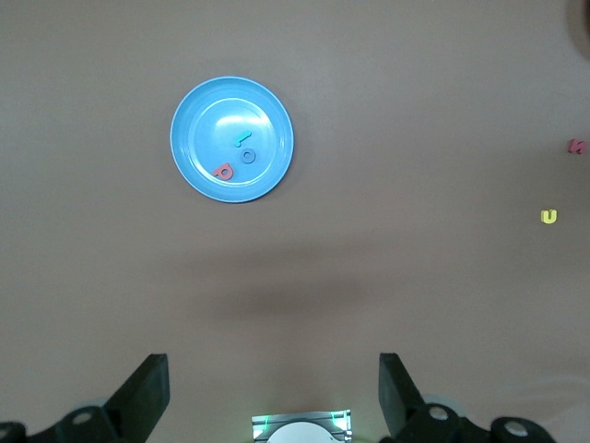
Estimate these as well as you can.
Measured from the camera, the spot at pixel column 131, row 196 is 0.609 m away.
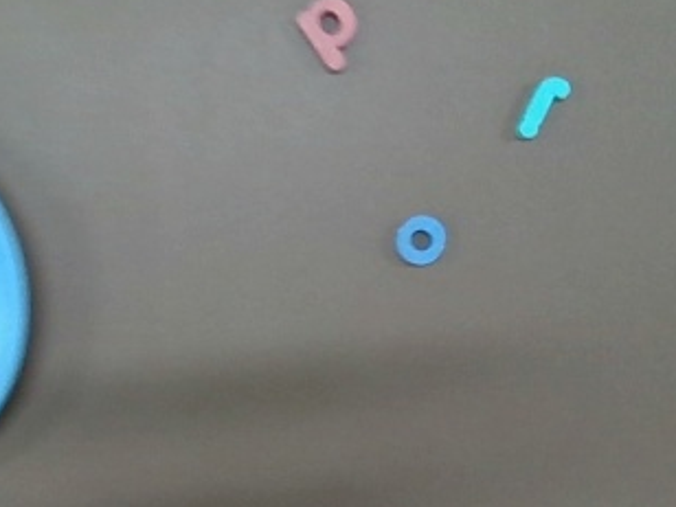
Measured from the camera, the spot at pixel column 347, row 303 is 0.447 m away.
